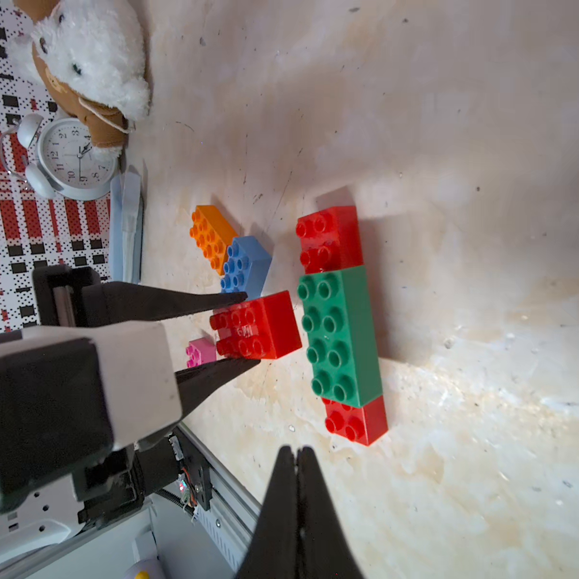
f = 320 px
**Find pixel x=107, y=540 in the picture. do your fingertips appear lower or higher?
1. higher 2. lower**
1

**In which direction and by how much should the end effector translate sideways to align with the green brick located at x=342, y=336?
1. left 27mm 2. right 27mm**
2

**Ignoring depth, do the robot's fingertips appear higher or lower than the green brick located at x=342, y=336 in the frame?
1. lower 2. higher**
1

